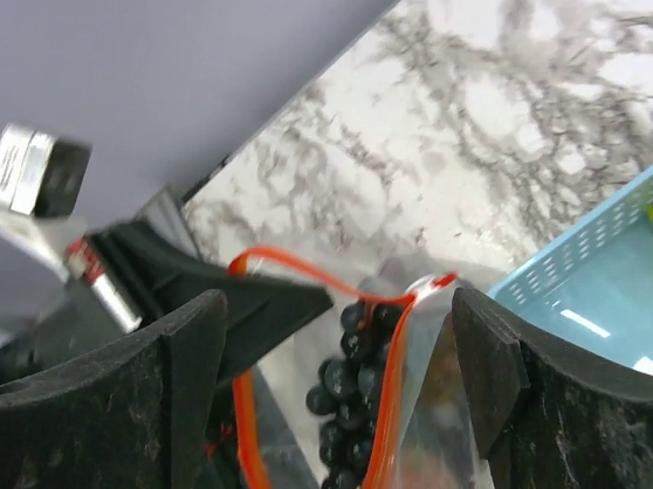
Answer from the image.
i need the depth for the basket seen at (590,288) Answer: 363 millimeters
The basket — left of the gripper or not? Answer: nope
